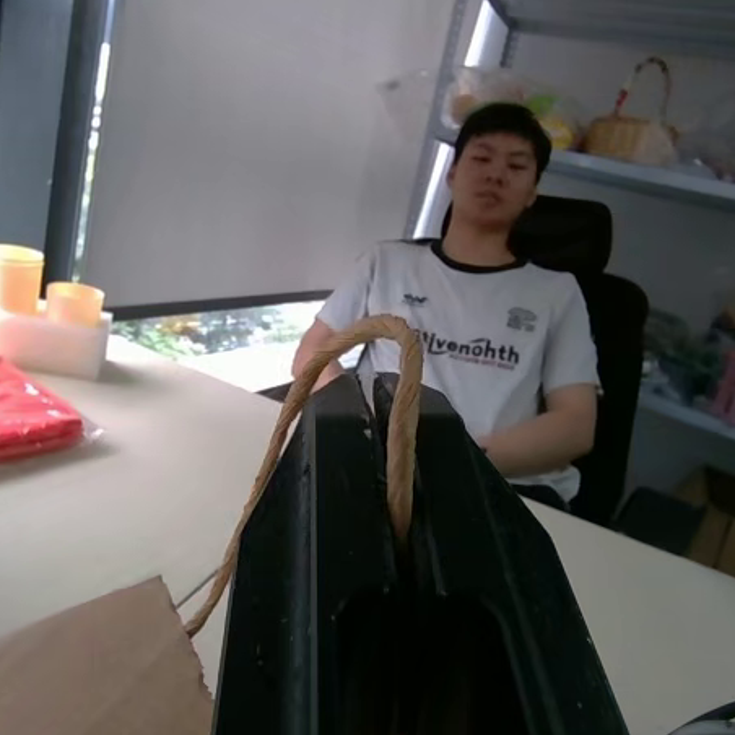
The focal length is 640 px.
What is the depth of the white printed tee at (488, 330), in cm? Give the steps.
Physical span ≈ 40.4 cm
Edge pixels: (379, 246), (560, 386)
Apparent span = sqrt((560 - 379)^2 + (386 - 246)^2) = 229 px
Depth = focal length * physical span / apparent span = 640 * 40.4 / 229 = 112.9 cm
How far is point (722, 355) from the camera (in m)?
1.348
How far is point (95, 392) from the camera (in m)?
0.670
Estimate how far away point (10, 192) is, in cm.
101.1
